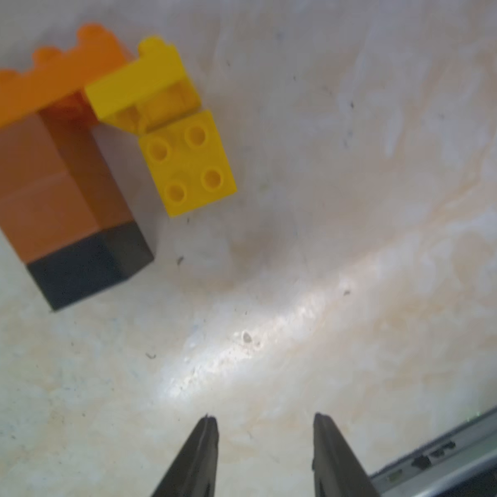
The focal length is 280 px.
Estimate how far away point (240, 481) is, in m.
0.168
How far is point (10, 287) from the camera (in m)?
0.131
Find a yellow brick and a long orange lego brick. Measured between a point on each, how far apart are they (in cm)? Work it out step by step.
Yellow brick: pixel (183, 149), depth ≈ 10.8 cm
Long orange lego brick: pixel (20, 94), depth ≈ 8.5 cm
Offset in the image plane ≈ 4.4 cm
Depth offset = 10.8 − 8.5 = 2.3 cm
Straight-line distance = √(offset in the image plane² + depth offset²) = √(4.4² + 2.3²) = 5.0 cm
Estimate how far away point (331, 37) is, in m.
0.111
